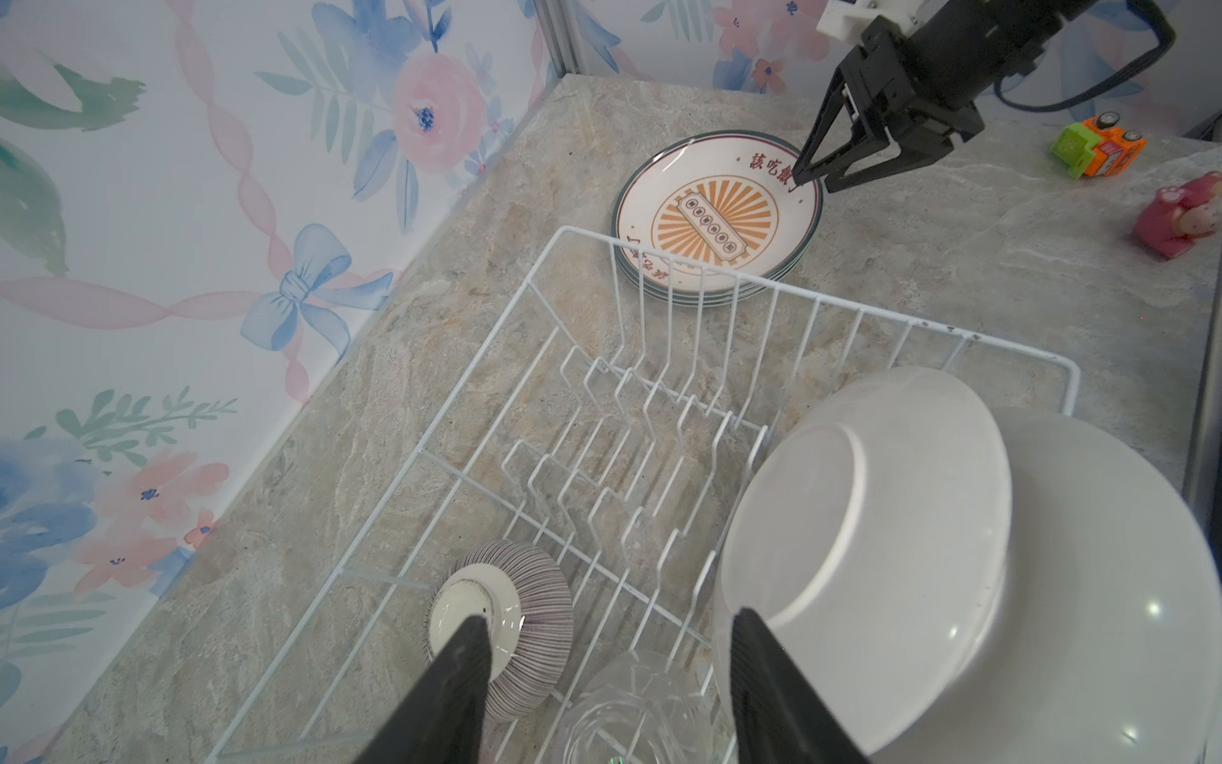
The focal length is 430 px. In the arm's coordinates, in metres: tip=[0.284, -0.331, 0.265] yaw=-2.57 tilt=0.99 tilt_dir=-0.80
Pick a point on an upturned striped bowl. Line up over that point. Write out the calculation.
Upturned striped bowl: pixel (529, 596)
Where the gripper would land: (694, 638)
Error right in the picture ≈ -0.102 m
Error up in the picture ≈ 0.024 m
Picture right, in the arm's axes = (cos(yaw), sin(yaw)) = (cos(-2.57), sin(-2.57)) = (-0.841, -0.541)
Picture up, in the arm's axes = (-sin(yaw), cos(yaw)) = (0.541, -0.841)
Move = error right × picture right + error up × picture up = -0.102 × (-0.841, -0.541) + 0.024 × (0.541, -0.841) = (0.099, 0.035) m
Goal = tip + move = (0.284, -0.331) + (0.099, 0.035) = (0.383, -0.296) m
Length of the move = √(0.099² + 0.035²) = 0.105 m
Lined up already (within 0.02 m)? 0.105 ≥ 0.02, so no
